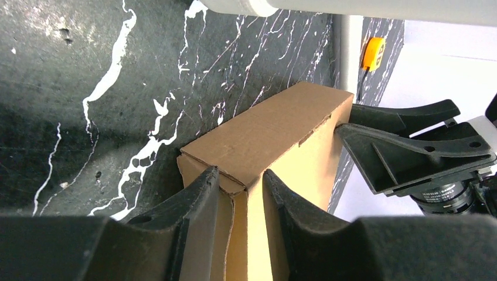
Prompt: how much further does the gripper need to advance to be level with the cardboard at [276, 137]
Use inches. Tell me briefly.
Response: The gripper's remaining advance to be level with the cardboard at [276, 137] is 1.6 inches.

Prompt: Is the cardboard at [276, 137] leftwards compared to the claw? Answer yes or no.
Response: No

